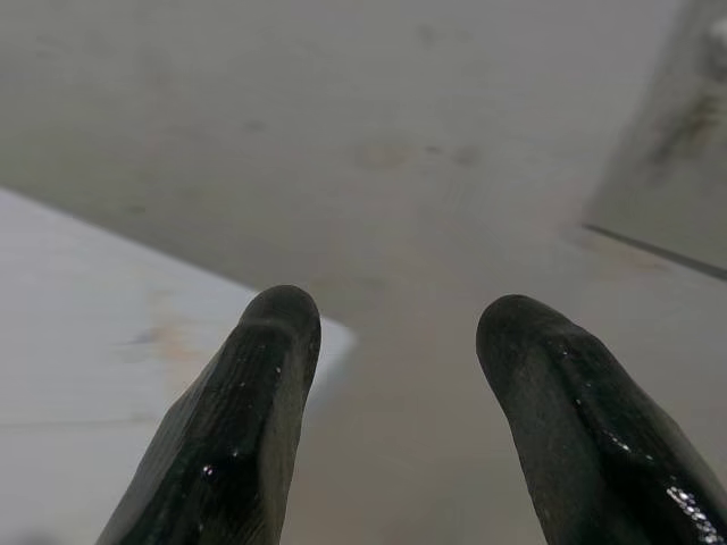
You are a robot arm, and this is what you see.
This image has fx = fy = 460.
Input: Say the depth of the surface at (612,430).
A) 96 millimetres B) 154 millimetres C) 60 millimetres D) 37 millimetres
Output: C) 60 millimetres
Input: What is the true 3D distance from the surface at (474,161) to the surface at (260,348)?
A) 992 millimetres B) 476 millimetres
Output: B) 476 millimetres
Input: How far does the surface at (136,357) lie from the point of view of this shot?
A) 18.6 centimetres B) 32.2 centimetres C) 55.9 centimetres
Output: B) 32.2 centimetres
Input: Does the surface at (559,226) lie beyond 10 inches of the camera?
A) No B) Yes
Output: B) Yes
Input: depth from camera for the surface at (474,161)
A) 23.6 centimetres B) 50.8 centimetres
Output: B) 50.8 centimetres
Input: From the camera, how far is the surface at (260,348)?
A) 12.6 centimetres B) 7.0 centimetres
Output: B) 7.0 centimetres
